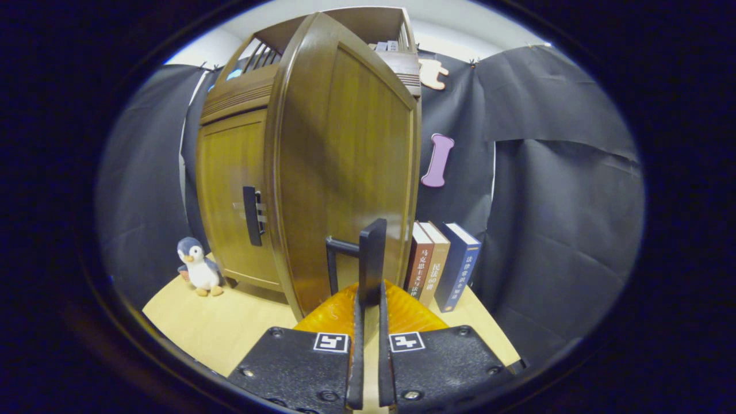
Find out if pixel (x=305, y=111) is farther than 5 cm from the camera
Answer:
yes
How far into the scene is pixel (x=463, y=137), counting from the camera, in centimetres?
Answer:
roughly 84 cm
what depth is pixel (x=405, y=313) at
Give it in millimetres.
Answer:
roughly 91 mm
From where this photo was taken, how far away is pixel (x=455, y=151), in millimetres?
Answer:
roughly 858 mm
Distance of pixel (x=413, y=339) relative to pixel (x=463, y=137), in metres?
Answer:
roughly 1.06 m
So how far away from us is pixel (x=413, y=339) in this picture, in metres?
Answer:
roughly 0.06 m
